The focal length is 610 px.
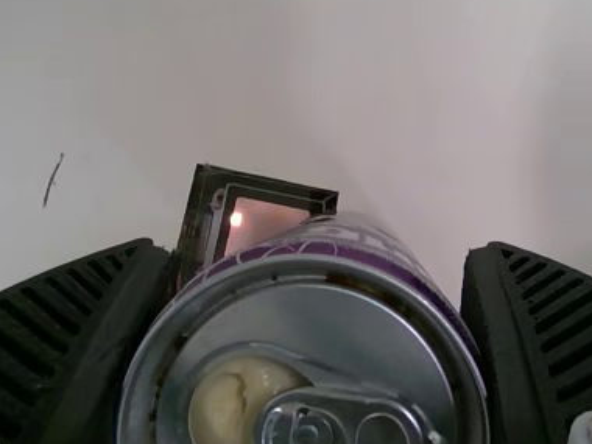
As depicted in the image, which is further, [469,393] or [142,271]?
[142,271]

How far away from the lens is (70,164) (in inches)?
10.13

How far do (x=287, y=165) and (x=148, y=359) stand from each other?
161mm

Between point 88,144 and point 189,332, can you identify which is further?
point 88,144

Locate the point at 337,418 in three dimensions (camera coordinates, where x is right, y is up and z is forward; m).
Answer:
(0.006, -0.029, 0.092)

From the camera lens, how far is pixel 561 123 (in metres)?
0.24

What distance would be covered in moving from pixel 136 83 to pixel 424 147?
0.12 metres

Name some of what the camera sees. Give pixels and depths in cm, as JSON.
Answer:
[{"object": "dark-framed square", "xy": [254, 222], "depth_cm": 25.3}]

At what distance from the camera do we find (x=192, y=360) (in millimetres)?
96

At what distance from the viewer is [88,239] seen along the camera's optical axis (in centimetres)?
25.8

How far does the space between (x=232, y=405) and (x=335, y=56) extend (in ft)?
0.60

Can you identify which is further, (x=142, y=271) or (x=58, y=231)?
(x=58, y=231)

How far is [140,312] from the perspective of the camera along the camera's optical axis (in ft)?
0.35

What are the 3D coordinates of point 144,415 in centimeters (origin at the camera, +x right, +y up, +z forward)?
(-2.3, -3.0, 9.7)

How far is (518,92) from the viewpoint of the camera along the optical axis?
0.798ft

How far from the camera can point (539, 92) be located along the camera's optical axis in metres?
0.24

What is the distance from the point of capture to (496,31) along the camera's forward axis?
0.24m

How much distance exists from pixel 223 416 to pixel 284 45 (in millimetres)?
185
